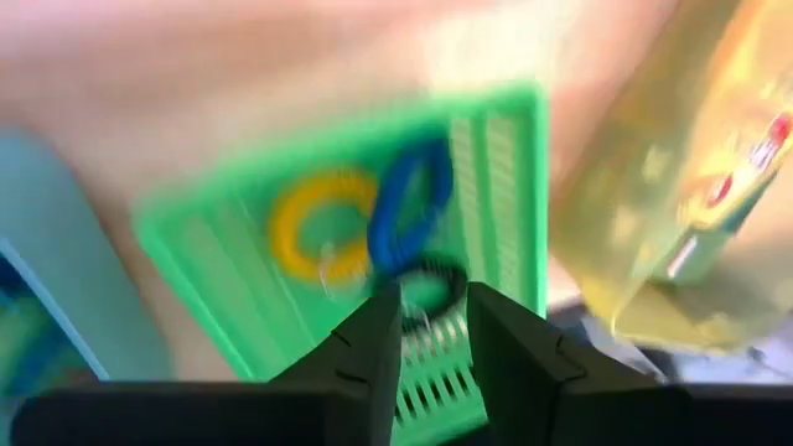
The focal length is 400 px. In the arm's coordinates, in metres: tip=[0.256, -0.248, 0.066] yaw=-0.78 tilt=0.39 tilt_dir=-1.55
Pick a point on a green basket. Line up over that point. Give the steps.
Green basket: at (265, 314)
Going straight down, the gripper lands at: (375, 177)
Error right in the picture ≈ -0.053 m
Error up in the picture ≈ -0.047 m
Picture right, in the arm's axes = (cos(yaw), sin(yaw)) = (cos(-0.78), sin(-0.78)) = (0.711, -0.703)
Picture up, in the arm's axes = (-sin(yaw), cos(yaw)) = (0.703, 0.711)
Move = error right × picture right + error up × picture up = -0.053 × (0.711, -0.703) + (-0.047) × (0.703, 0.711) = (-0.071, 0.004) m
Goal = tip + move = (0.256, -0.248) + (-0.071, 0.004) = (0.185, -0.244) m
Distance to move = √((-0.071)² + 0.004²) = 0.071 m
Lined up to begin with (within 0.02 m)? 0.071 ≥ 0.02, so no
